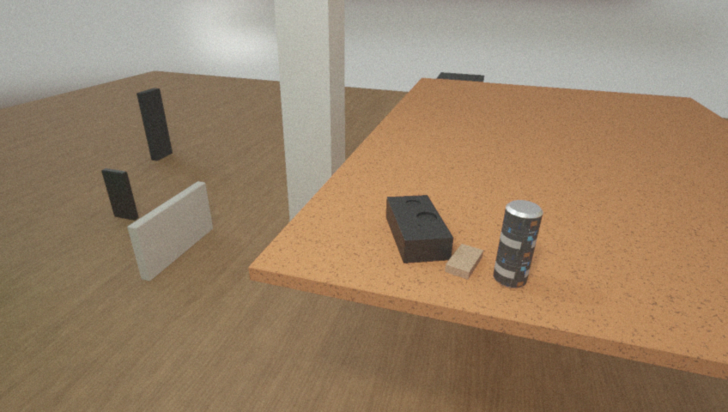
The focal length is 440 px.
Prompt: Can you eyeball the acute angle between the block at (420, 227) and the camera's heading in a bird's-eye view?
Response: 9°.

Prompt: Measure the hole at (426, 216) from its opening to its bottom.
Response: 0.6 cm.

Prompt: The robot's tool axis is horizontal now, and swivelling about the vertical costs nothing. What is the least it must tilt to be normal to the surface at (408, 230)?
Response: 90°.

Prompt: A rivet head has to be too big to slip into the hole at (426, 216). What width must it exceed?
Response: 3.7 cm.

